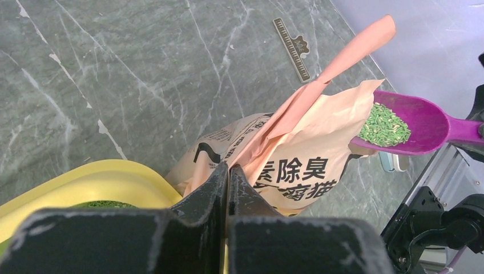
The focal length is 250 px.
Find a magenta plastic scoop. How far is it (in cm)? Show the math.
Location: (436, 128)
Endpoints: (415, 155), (425, 99)
Span in the image = √((425 − 415)² + (155 − 99)²) = 57 px
True span ≈ 5.6 cm
Depth = focal length × true span ÷ span in the image = 250 × 5.6 ÷ 57 = 24.6 cm
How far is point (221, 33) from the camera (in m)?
0.457
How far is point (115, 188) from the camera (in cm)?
19.5
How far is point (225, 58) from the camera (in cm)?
44.4
